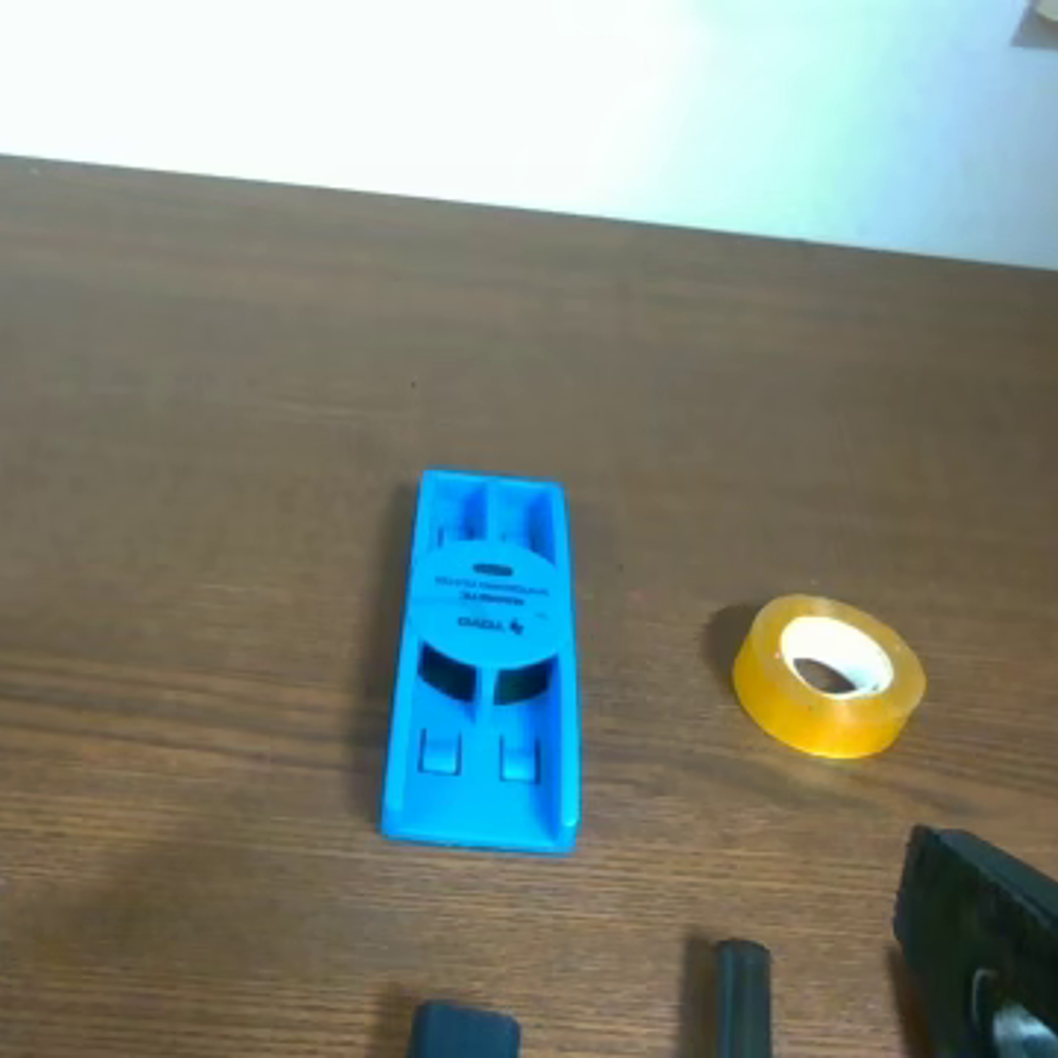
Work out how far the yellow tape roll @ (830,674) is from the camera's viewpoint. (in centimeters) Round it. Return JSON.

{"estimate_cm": 32}

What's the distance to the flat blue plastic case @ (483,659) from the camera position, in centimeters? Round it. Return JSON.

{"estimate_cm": 28}

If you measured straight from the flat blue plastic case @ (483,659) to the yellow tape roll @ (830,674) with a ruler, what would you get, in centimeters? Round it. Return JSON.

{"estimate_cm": 13}

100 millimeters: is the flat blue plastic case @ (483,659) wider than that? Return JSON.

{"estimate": false}

